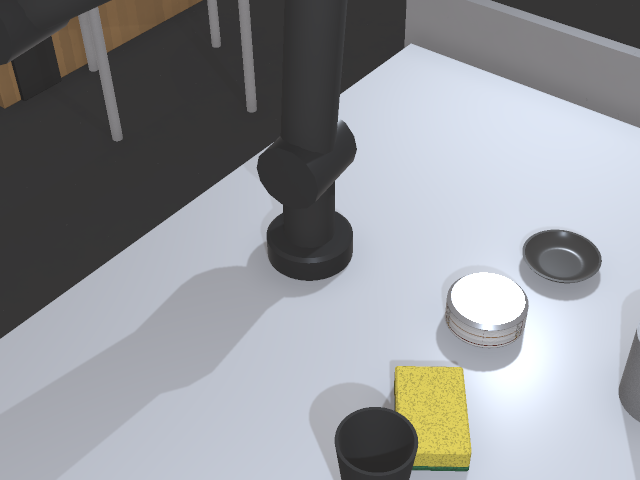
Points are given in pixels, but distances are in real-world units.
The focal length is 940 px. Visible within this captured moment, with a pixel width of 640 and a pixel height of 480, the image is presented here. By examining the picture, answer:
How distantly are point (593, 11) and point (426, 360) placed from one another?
2.362 meters

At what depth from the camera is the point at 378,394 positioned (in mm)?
931

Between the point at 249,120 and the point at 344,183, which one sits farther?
the point at 249,120

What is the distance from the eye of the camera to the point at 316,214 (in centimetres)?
101.2

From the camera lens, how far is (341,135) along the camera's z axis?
984 millimetres

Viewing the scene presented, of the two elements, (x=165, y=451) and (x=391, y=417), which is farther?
(x=165, y=451)

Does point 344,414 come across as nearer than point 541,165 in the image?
Yes

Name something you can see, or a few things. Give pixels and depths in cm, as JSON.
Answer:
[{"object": "sponge", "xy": [435, 415], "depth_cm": 87.4}, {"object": "can", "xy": [486, 310], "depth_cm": 96.6}]

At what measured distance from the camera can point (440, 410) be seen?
878mm

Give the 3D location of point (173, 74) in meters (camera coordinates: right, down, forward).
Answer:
(-0.435, -0.491, 2.778)

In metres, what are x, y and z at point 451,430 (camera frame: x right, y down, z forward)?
(0.121, 0.175, 0.861)

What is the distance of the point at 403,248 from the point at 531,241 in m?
0.147

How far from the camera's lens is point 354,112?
130.1 cm

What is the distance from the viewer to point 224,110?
263.1 cm

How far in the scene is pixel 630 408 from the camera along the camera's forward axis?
2.962 feet

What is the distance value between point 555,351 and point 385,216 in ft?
0.898

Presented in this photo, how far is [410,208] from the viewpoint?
3.755ft

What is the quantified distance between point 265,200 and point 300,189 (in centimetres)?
19.9
